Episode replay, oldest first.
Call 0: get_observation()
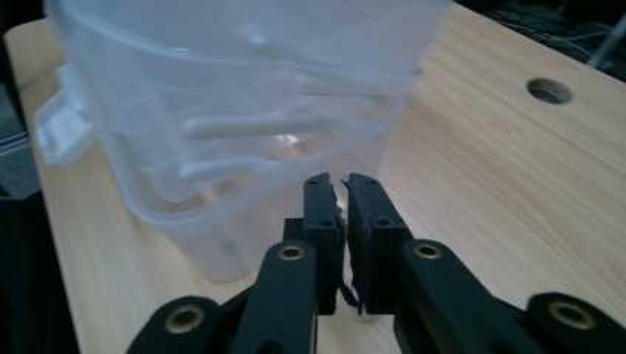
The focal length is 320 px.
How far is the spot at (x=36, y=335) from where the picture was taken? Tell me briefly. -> Roughly 9.3 in from the viewpoint.
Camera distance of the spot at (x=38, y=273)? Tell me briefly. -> About 10.4 in from the camera.
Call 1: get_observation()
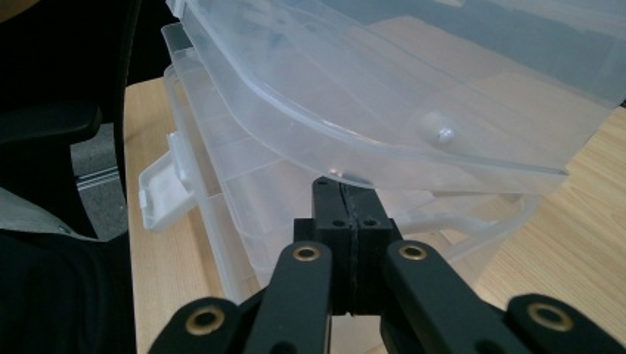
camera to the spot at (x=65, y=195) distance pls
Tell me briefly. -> Depth: 17.6 in.
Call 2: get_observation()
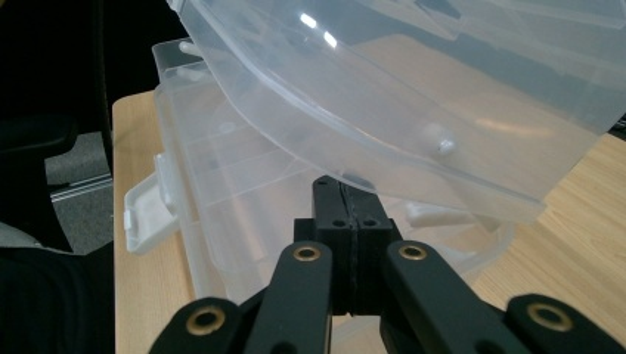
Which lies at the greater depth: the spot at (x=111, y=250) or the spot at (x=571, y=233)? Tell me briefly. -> The spot at (x=111, y=250) is more distant.
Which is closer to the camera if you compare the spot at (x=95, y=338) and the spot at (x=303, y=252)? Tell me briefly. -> Going with the spot at (x=303, y=252).
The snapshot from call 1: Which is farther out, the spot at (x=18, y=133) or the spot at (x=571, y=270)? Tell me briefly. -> The spot at (x=18, y=133) sits farther back.
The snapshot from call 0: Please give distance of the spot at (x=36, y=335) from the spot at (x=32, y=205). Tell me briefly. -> Estimated: 7.0 in.
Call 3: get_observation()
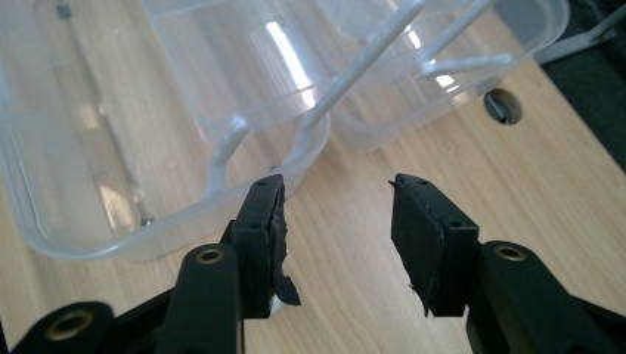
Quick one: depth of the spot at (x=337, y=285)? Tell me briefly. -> Close to 11.1 in.
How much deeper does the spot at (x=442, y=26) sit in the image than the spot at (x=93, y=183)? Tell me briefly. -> The gap is 4.8 in.
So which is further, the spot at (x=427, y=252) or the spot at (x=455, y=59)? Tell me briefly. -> Looks like the spot at (x=455, y=59).
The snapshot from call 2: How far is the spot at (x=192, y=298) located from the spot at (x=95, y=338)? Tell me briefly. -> 3.4 in
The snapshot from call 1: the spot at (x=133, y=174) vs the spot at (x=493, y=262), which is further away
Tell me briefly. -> I'd go with the spot at (x=133, y=174).
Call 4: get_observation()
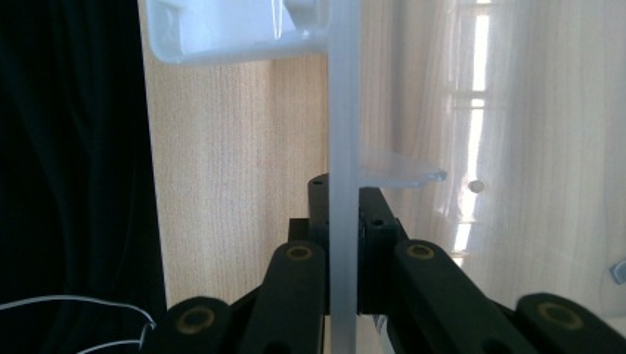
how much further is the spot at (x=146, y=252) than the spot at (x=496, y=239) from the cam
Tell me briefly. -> Something like 1.3 in.
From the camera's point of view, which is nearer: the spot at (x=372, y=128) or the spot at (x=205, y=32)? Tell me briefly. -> It's the spot at (x=205, y=32).
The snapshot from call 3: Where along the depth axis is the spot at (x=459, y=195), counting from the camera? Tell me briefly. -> 13.0 in.
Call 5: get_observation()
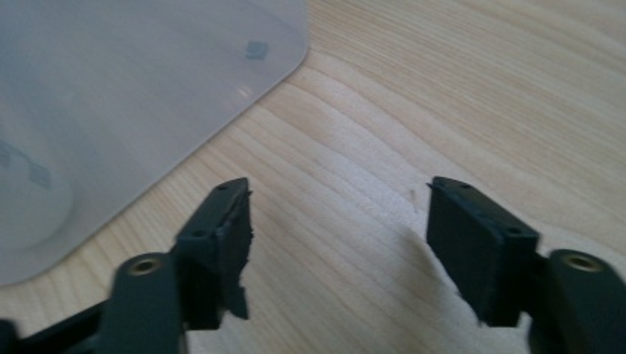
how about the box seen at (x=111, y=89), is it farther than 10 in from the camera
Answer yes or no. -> no
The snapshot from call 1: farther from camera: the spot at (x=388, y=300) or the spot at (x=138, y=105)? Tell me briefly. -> The spot at (x=138, y=105) is deeper.
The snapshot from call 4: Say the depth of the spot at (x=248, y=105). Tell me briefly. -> The spot at (x=248, y=105) sits about 5.9 in away.
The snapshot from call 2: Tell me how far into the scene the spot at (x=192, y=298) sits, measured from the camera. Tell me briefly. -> 10.7 in from the camera.
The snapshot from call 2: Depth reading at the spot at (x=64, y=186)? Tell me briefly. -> Its depth is about 51.7 in.
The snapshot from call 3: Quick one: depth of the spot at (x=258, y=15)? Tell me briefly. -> Depth: 14.3 in.
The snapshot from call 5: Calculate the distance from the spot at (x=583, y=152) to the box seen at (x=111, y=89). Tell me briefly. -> My estimate is 8.3 in.
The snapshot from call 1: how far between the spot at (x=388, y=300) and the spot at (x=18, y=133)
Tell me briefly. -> 19.1 in or so.
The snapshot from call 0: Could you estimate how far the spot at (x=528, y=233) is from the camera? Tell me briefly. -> Approximately 10.4 in.
